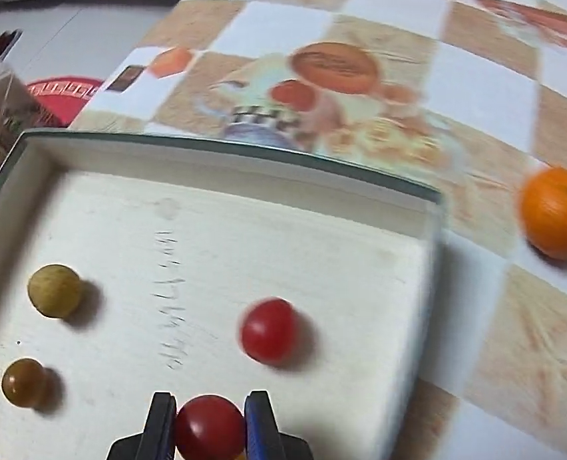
depth to the point at x=84, y=71 = 116.1 cm
straight-line distance the point at x=353, y=318 to the point at x=84, y=71 = 132.8 cm
spatial distance the point at x=110, y=324 to the point at x=429, y=147 = 17.3 cm
deeper object, the point at x=219, y=24 vs the point at x=429, y=147 = the point at x=219, y=24
measured depth of the point at x=375, y=14 = 24.3 cm
spatial distance the point at x=375, y=14 to the point at x=219, y=24 = 10.4 cm
